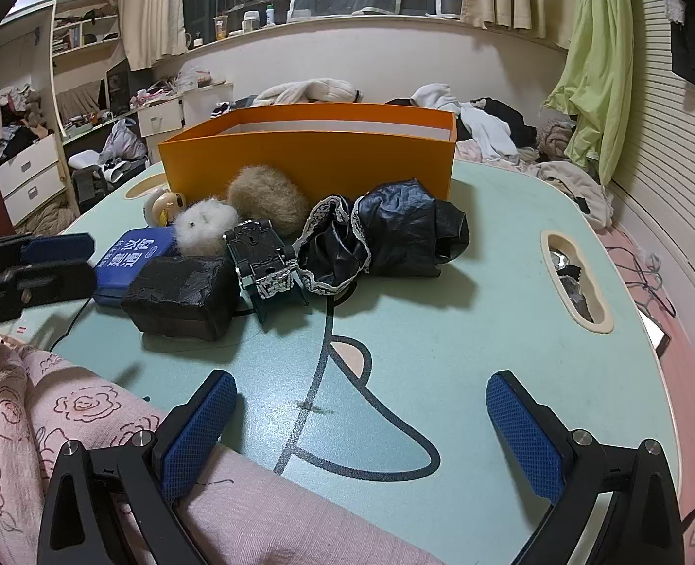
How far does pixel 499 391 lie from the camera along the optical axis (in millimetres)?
97

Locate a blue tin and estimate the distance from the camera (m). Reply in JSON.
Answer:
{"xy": [128, 259], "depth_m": 0.161}

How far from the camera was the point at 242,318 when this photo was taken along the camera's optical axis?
0.153 m

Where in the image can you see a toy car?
(263, 262)

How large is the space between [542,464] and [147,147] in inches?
60.88

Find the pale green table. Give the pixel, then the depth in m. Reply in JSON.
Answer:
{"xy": [483, 313], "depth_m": 0.153}

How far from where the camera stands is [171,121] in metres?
1.027

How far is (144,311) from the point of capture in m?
0.128

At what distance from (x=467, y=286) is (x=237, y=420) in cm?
14.4

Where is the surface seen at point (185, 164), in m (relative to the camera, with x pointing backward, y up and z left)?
(-0.220, 0.104, 0.142)

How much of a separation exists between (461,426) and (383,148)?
6.69 inches

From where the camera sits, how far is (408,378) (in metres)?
0.125

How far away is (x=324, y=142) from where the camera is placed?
191 mm

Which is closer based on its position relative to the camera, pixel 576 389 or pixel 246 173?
pixel 576 389

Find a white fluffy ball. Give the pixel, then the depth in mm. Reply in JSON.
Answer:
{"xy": [205, 222], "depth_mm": 171}

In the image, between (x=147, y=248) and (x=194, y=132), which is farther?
(x=194, y=132)

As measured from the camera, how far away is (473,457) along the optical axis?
0.094 meters

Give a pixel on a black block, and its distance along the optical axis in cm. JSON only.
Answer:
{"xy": [182, 298], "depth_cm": 12.6}

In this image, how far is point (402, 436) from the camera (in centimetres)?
10.5

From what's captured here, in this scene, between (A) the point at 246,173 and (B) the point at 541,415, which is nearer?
(B) the point at 541,415

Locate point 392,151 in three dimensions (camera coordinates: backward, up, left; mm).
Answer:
(-185, 88, -30)

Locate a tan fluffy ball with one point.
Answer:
(266, 199)

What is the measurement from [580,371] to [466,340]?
68mm
